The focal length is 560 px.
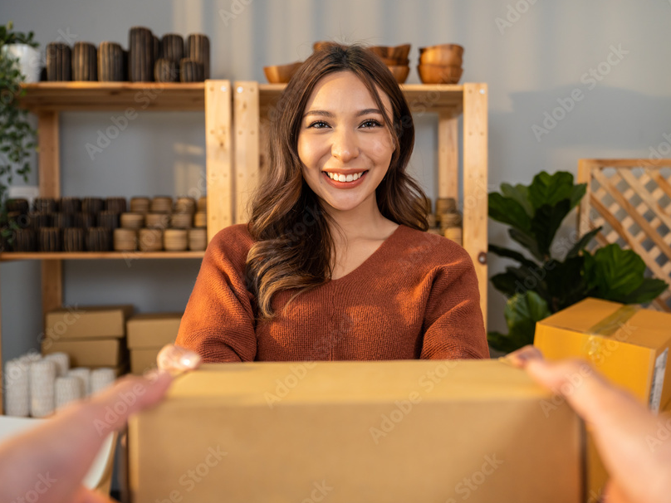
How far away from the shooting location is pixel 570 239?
244 centimetres

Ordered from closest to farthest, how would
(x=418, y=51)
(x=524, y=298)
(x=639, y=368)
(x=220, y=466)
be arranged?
(x=220, y=466) < (x=639, y=368) < (x=524, y=298) < (x=418, y=51)

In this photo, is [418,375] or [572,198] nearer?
[418,375]

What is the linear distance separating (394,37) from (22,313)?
1.97 metres

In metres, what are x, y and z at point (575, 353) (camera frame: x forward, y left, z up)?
(1.44, -0.62, -0.26)

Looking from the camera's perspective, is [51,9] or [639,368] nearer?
[639,368]

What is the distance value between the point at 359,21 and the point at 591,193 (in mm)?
1218

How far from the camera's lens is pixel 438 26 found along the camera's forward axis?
7.90 feet

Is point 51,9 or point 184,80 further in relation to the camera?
point 51,9

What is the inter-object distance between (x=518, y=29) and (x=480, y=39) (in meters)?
0.17

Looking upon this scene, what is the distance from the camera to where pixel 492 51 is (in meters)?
2.42

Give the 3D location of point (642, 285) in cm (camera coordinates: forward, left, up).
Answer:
(187, -104, -12)

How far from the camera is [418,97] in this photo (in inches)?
81.5

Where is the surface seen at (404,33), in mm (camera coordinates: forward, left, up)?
(2406, -295, 937)

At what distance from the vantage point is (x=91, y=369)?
211 centimetres

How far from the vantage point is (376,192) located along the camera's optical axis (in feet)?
3.78

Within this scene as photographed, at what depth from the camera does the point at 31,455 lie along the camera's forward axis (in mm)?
273

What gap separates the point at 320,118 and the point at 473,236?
1164 mm

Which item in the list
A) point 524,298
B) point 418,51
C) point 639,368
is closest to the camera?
point 639,368

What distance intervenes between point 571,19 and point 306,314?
2148 mm

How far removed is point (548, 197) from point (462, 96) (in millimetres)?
488

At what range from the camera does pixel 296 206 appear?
1067mm

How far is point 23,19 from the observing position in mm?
2345
